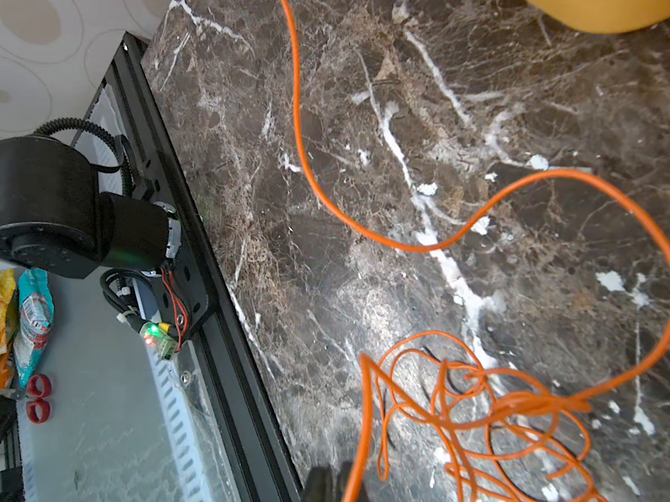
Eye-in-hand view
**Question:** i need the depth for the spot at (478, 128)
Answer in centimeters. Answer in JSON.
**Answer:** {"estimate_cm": 21.1}

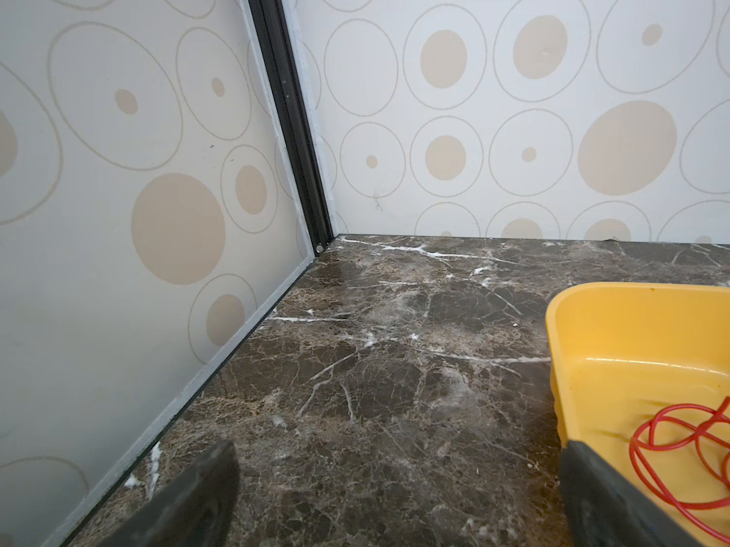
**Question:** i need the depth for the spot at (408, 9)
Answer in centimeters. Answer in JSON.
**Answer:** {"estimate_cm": 38.6}

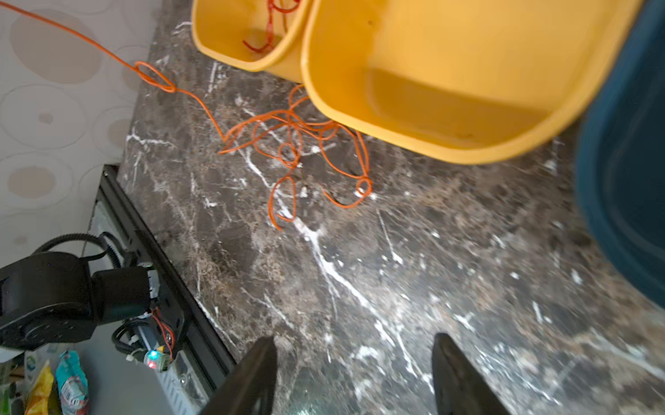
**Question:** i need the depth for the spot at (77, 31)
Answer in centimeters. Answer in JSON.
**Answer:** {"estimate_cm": 48.8}

